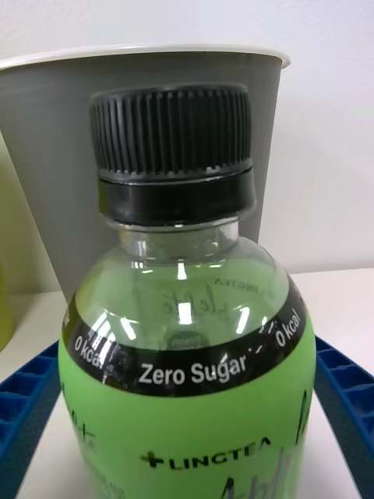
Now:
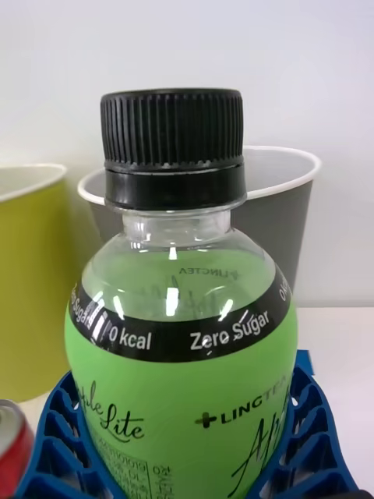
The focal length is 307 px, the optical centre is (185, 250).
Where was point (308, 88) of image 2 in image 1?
[263, 13]
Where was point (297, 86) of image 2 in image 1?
[251, 11]
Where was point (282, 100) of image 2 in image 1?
[236, 27]
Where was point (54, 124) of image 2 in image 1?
out of view
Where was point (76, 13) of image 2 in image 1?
out of view
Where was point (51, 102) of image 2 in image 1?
out of view
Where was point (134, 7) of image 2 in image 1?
out of view
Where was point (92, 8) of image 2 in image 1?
out of view
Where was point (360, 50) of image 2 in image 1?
out of view
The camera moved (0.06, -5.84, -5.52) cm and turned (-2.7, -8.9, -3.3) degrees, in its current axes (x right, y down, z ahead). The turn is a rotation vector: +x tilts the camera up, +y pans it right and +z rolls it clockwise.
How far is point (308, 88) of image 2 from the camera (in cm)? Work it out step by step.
In image 1: (263, 13)
Lens distortion: small
Corrected for the turn = (263, 13) rotated by (2.7, 8.9, 3.3) degrees = (336, -19)
Parallax in y = -19 - 88 = -107 px
Pixels from centre = -19 - 250 = -269 px
Depth = (focal length * move down - pixels from centre * move ahead) / parallax = (307 * (-5.84) - (-269) * (-5.52)) / (-107) = (-1792.88 - 1484.88) / (-107) = -3277.76 / (-107) = 30.6 cm
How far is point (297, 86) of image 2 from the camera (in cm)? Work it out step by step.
In image 1: (251, 11)
Lens distortion: small
Corrected for the turn = (251, 11) rotated by (2.7, 8.9, 3.3) degrees = (323, -21)
Parallax in y = -21 - 86 = -107 px
Pixels from centre = -21 - 250 = -271 px
Depth = (focal length * move down - pixels from centre * move ahead) / parallax = (307 * (-5.84) - (-271) * (-5.52)) / (-107) = (-1792.88 - 1495.92) / (-107) = -3288.8 / (-107) = 30.7 cm
